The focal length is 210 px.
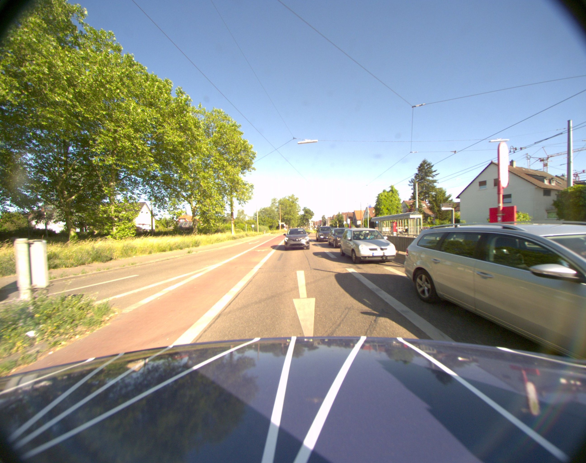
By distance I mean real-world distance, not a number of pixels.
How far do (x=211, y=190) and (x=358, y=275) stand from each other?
22197 mm

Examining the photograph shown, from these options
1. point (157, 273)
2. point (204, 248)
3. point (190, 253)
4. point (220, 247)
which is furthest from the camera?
point (220, 247)

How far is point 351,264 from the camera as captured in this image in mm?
9230

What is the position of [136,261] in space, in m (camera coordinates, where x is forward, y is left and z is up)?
(12.07, 9.25, -1.59)

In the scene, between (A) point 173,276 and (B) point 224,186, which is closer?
(A) point 173,276

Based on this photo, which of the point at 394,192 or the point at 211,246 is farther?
the point at 394,192

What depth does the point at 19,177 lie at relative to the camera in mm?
20205

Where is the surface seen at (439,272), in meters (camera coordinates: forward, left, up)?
(3.55, -2.50, -0.66)

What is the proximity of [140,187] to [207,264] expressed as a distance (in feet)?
80.7

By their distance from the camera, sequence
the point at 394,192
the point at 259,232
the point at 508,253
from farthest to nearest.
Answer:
the point at 394,192 > the point at 259,232 > the point at 508,253

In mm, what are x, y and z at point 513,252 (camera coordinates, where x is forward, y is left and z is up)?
(2524, -2685, -224)

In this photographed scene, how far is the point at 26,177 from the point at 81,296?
24.6 metres

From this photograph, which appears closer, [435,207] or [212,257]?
[212,257]

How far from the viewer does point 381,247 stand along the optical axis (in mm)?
8137

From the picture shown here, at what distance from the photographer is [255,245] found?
22.0 meters

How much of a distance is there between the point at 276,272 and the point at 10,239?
48307 mm

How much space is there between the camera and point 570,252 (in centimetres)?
229

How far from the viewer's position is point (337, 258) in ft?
37.4

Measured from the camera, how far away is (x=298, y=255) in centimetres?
1294

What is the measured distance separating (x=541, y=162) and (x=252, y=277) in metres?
106

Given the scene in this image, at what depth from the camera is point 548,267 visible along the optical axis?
213cm

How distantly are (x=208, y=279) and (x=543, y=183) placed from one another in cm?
4942

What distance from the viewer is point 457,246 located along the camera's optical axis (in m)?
3.42
